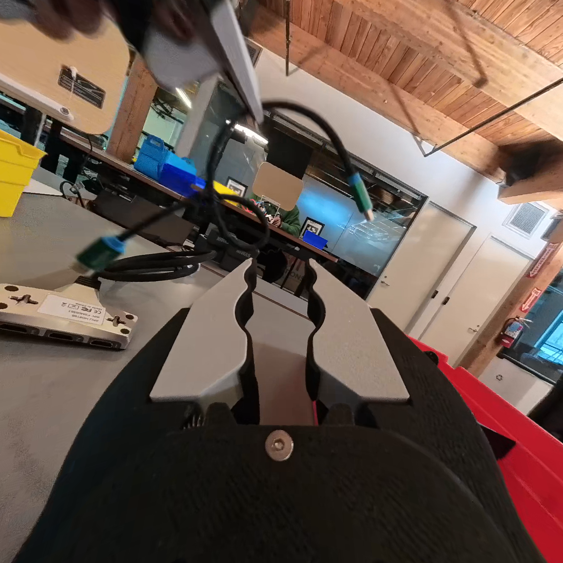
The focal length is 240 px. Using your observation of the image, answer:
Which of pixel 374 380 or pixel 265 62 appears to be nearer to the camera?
pixel 374 380

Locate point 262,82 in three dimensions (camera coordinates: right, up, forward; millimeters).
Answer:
(-284, 2949, 3496)

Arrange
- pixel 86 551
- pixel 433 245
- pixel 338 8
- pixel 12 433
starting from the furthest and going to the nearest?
pixel 433 245
pixel 338 8
pixel 12 433
pixel 86 551

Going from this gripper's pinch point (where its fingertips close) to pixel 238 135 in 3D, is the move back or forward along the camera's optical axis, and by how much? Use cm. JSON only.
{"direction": "forward", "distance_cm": 144.0}

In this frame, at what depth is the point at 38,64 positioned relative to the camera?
1.420 feet

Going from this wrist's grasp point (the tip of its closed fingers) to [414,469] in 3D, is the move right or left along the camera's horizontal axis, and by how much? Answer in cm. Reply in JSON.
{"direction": "right", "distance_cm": 2.7}

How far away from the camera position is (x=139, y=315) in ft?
0.878

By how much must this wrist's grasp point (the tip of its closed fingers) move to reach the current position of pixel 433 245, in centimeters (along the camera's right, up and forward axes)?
(256.6, 58.9, 384.0)

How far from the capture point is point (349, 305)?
0.314 feet

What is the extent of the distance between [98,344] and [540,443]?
0.411m

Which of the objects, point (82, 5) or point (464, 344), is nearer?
point (82, 5)

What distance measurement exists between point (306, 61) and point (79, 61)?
4.032 metres

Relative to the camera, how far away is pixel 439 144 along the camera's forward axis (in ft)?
11.619

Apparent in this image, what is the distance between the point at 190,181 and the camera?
5.849 feet

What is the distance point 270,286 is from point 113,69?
1.996 ft

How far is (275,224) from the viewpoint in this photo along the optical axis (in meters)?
2.172

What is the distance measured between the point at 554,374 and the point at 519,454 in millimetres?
5163

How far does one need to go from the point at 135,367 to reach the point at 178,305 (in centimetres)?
27.7

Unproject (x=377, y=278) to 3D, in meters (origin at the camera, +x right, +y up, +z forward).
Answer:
(1.684, 0.049, 4.130)

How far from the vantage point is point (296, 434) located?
0.052 metres

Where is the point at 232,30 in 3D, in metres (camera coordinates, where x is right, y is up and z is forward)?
(-0.029, 0.146, 0.138)

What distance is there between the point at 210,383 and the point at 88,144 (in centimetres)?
259.0

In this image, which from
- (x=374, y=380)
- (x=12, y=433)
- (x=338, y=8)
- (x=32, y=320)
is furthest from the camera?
(x=338, y=8)

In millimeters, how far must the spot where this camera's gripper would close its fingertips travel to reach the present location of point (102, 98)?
646

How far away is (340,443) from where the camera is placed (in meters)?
0.050

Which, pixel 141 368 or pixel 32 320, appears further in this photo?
pixel 32 320

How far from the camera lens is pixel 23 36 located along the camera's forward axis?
1.358 ft
